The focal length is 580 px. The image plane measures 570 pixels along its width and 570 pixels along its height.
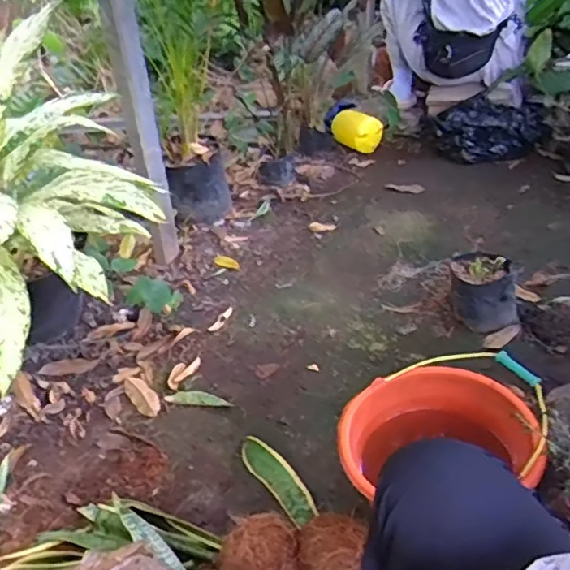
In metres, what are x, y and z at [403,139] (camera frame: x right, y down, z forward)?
(0.410, -0.505, 2.009)

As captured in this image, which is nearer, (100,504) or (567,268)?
(100,504)

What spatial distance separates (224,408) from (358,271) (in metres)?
0.51

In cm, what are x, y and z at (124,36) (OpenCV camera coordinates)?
(-32.4, -50.3, 117.2)

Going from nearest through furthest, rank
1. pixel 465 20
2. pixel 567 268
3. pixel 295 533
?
pixel 295 533
pixel 567 268
pixel 465 20

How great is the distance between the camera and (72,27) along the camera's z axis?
81.61 inches

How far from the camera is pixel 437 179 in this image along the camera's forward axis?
1.74 meters

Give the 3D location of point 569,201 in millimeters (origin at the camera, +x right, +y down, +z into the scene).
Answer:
(759, -222, 1545)

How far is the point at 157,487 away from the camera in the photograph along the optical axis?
40.62 inches

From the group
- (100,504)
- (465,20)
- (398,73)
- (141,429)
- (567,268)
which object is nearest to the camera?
(100,504)

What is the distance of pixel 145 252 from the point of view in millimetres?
1554

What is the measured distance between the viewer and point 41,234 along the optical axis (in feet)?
3.07

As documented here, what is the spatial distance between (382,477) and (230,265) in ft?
3.56

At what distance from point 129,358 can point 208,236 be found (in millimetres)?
472

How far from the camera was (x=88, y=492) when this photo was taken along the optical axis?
104.0cm

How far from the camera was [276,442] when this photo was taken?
1.08 m

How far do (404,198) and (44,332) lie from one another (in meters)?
1.03

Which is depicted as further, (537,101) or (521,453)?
(537,101)

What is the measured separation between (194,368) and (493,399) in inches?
24.98

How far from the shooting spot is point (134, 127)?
1313 mm

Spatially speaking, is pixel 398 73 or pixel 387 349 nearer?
pixel 387 349

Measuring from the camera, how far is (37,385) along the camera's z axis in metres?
1.24

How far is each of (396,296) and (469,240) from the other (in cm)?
28.9
